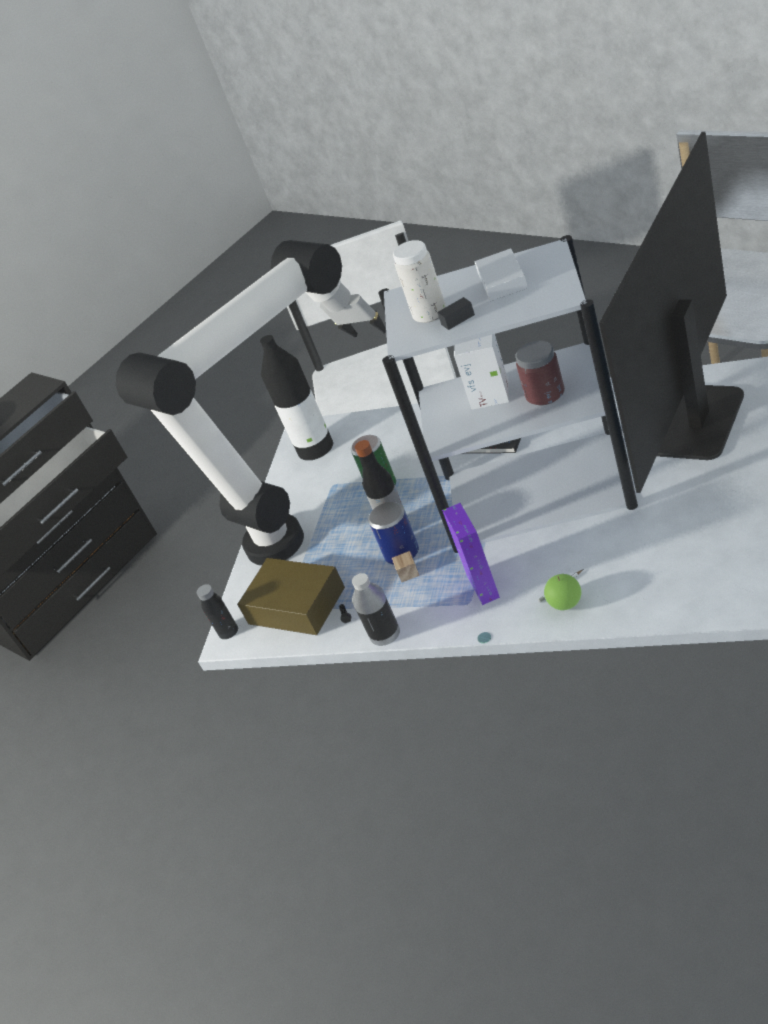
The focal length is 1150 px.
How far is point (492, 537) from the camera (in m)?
2.24
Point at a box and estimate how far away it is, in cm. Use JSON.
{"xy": [471, 553], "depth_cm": 204.2}
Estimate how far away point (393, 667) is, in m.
3.30
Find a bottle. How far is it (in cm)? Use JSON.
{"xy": [294, 401], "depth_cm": 250.9}
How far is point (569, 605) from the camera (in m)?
2.03
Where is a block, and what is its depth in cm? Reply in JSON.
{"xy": [456, 313], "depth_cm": 195.6}
